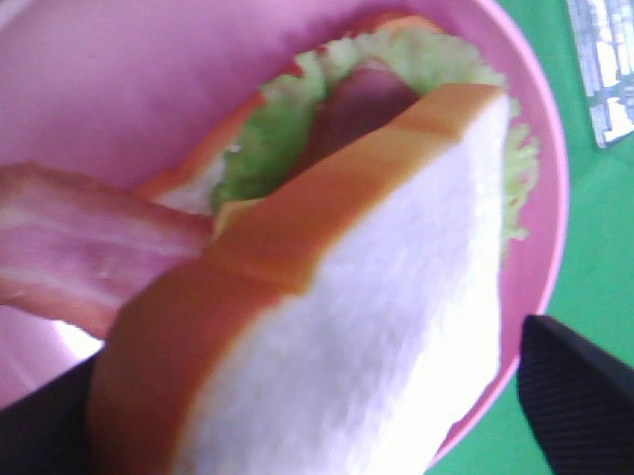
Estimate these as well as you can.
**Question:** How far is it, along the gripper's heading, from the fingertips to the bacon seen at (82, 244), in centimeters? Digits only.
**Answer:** 2.9

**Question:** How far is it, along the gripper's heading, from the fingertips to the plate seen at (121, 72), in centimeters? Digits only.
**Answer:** 4.8

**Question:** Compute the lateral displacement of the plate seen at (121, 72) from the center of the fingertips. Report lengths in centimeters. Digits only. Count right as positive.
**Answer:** -5.9

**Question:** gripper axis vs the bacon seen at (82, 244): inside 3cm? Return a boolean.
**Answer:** false

